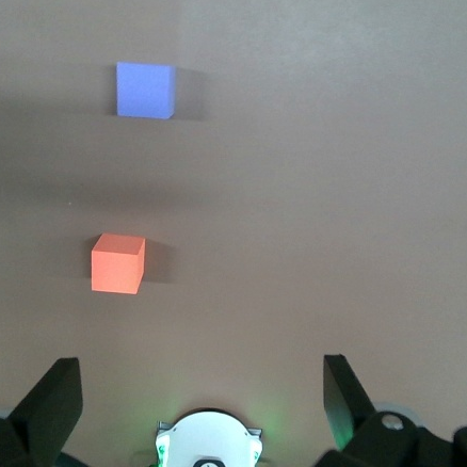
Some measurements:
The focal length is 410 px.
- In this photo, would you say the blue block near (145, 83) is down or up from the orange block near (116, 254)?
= up
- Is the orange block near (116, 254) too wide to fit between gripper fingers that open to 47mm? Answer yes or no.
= yes
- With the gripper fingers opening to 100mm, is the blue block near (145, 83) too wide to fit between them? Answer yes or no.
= no
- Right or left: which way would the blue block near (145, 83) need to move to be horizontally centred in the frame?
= right
